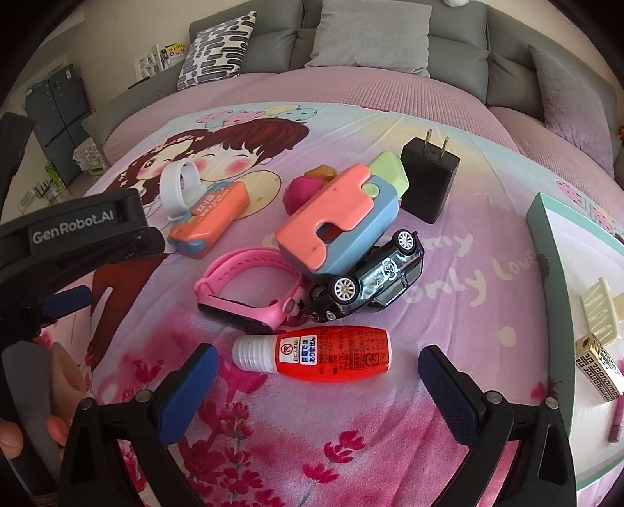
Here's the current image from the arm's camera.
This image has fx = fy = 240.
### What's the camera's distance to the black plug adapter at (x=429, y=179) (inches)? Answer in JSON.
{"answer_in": 5.5}

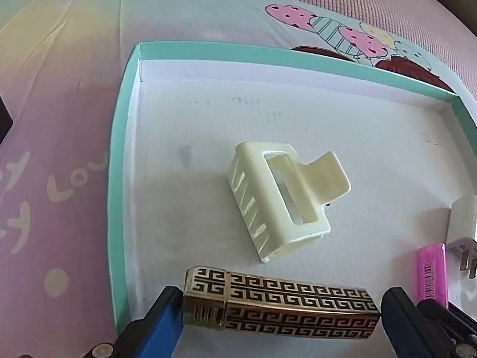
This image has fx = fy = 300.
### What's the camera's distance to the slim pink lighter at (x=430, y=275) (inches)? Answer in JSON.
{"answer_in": 6.5}

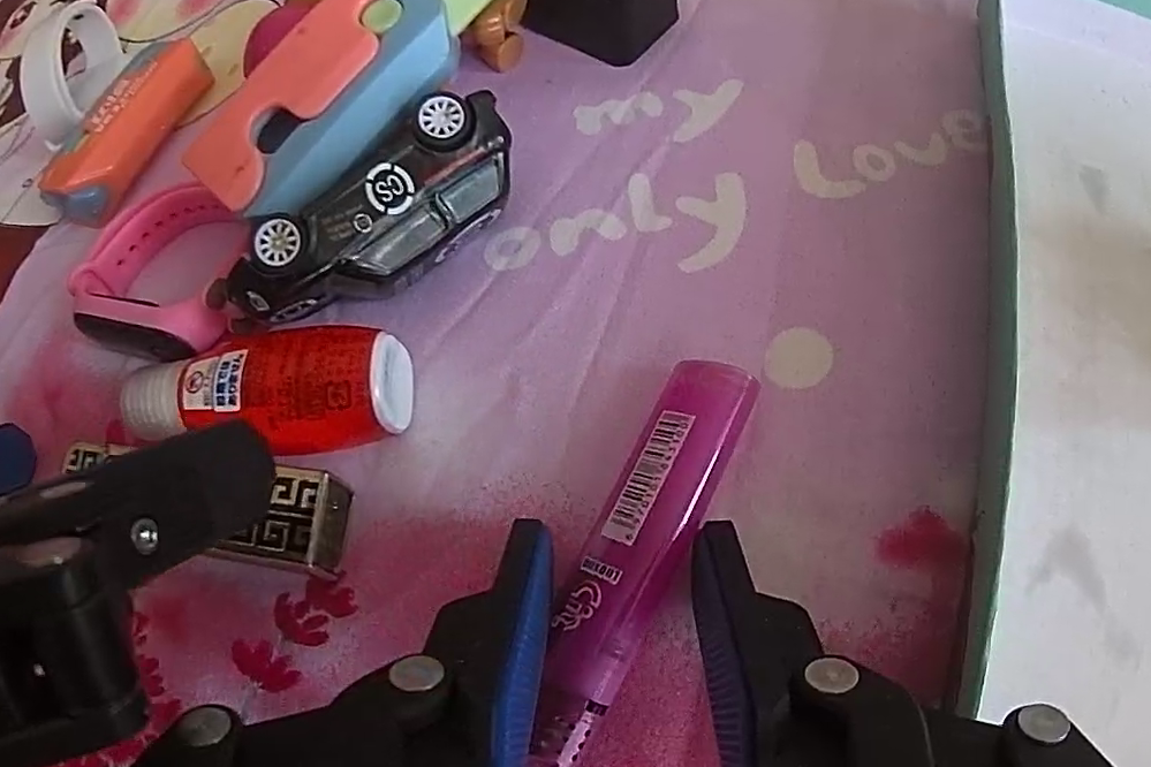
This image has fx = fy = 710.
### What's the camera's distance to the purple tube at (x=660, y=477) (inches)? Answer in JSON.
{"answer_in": 4.8}

